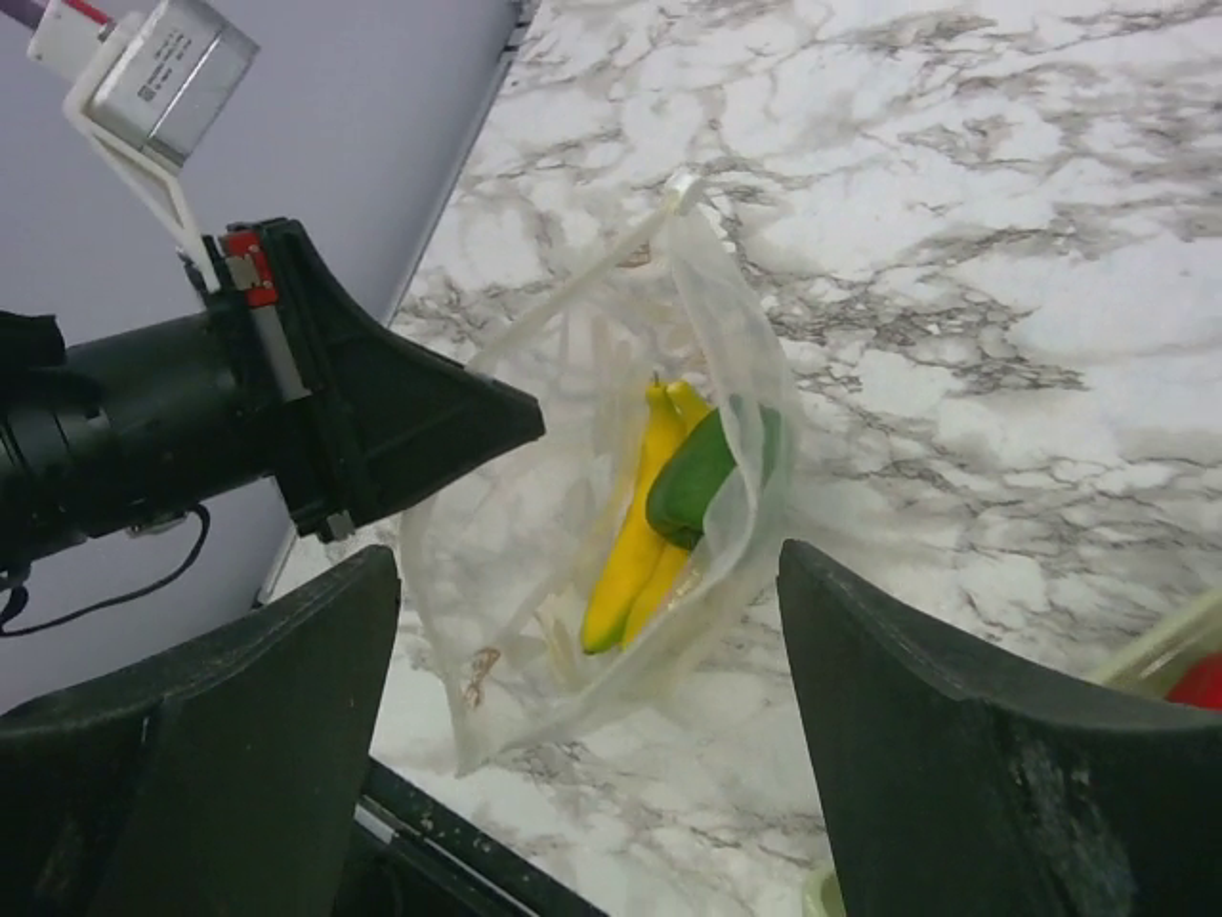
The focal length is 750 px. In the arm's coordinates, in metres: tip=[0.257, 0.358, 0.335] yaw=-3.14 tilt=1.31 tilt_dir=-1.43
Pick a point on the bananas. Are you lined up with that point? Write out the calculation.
Bananas: pixel (627, 545)
Spot straight below the gripper: (864, 699)
Gap right in the image ≈ -0.122 m
Gap up in the image ≈ 0.094 m
Image right, in the arm's axes = (cos(yaw), sin(yaw)) = (cos(-3.14), sin(-3.14)) = (-1.000, -0.002)
Image up, in the arm's axes = (-sin(yaw), cos(yaw)) = (0.002, -1.000)
Move = gap right · image right + gap up · image up = -0.122 · (-1.000, -0.002) + 0.094 · (0.002, -1.000) = (0.122, -0.094) m
Target = tip + move = (0.257, 0.358) + (0.122, -0.094) = (0.379, 0.264) m
Length of the move = √(0.122² + (-0.094)²) = 0.154 m
Lined up (within 0.02 m)? 0.154 ≥ 0.02, so no
